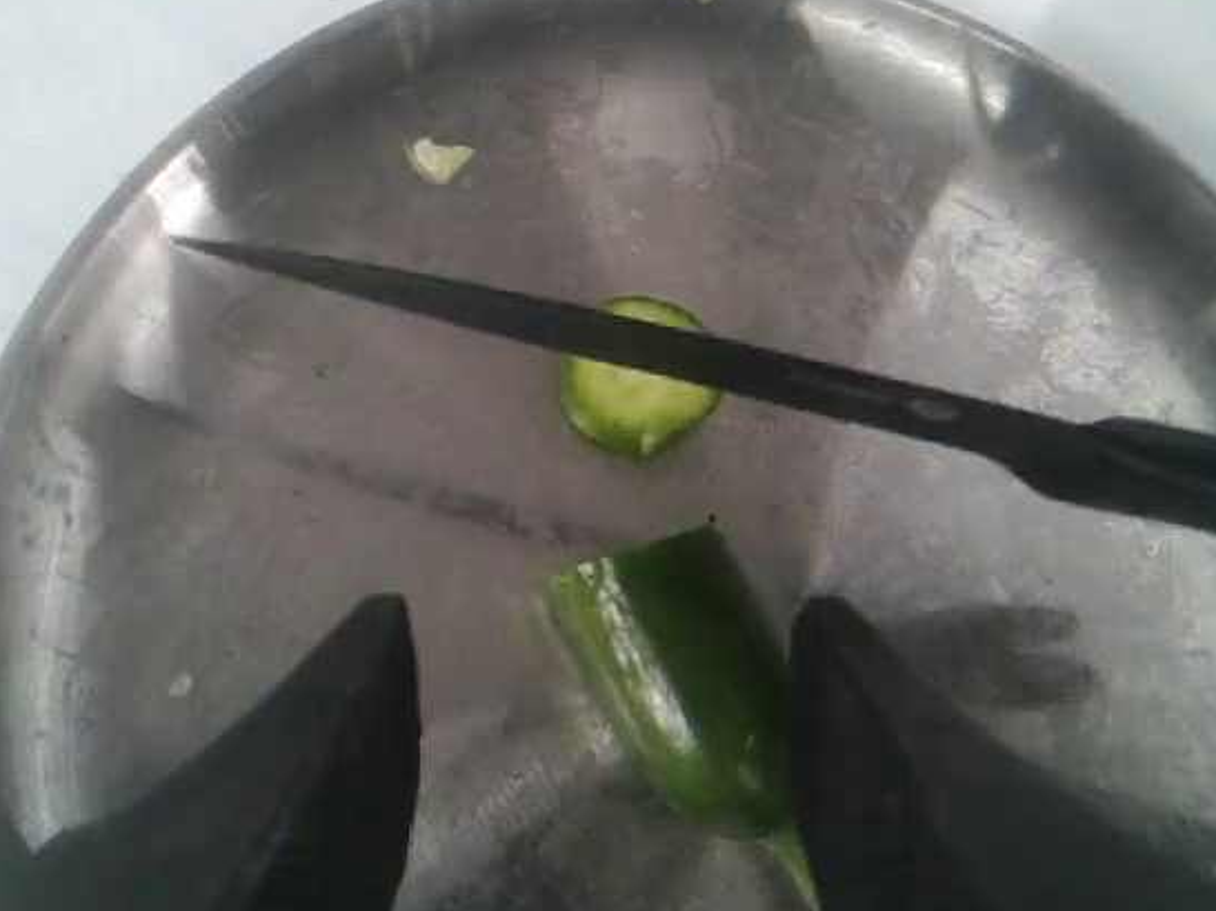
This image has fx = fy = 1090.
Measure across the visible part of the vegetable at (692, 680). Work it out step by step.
True size ≈ 6.4 cm
Edges: (622, 551), (814, 904)
Size in pixels = √((814 − 622)² + (904 − 551)²) = 402 px
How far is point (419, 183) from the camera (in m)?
0.197
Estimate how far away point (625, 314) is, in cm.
19.2
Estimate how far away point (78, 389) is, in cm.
17.0
